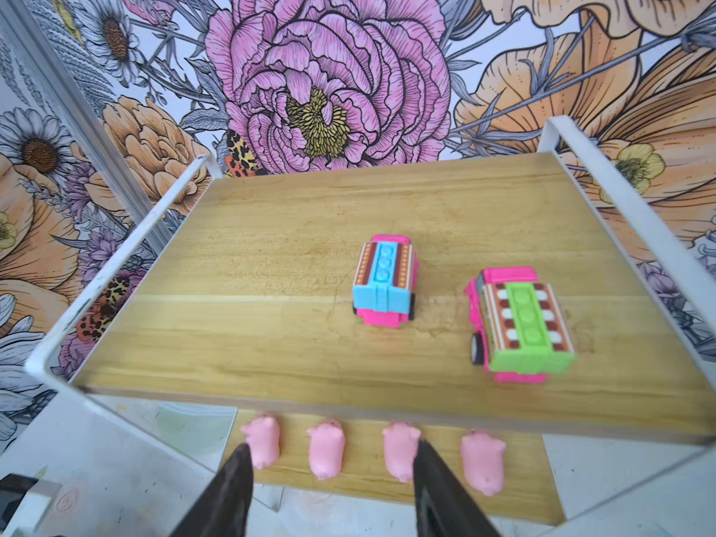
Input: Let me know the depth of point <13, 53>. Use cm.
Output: 46.7 cm.
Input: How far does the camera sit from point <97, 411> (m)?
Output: 0.159 m.
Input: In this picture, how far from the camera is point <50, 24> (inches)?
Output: 18.3 in.
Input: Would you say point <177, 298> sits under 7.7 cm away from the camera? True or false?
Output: False.
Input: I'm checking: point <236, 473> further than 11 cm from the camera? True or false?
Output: False.
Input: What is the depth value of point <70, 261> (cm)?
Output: 57.1 cm.
